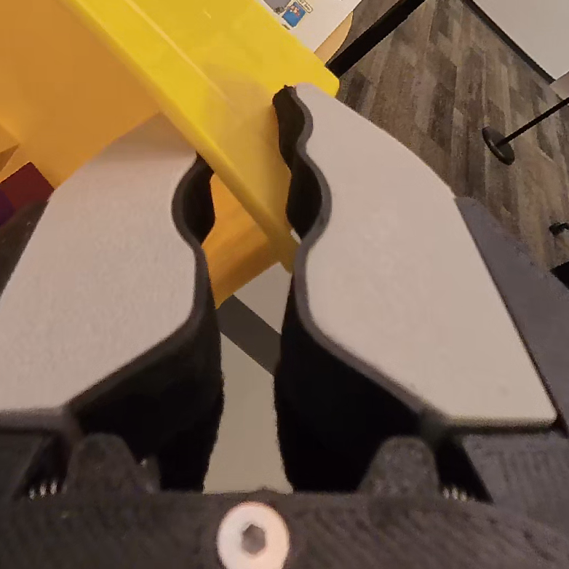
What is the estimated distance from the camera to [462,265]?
8.5cm

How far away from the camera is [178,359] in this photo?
73 millimetres

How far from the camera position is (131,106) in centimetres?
19.7

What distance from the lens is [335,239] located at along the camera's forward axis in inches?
3.43

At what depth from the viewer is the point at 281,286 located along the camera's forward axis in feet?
2.29

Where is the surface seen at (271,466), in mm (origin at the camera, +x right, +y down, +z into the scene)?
(-16, 154, 598)

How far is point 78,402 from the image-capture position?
0.222ft

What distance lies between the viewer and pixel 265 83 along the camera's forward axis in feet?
0.41

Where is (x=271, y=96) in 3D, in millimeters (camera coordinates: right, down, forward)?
(-3, -43, 125)

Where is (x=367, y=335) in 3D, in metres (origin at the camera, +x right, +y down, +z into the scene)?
(0.010, 0.005, 0.076)

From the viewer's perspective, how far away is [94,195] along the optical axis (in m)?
0.09

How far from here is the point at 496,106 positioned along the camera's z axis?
3587 millimetres
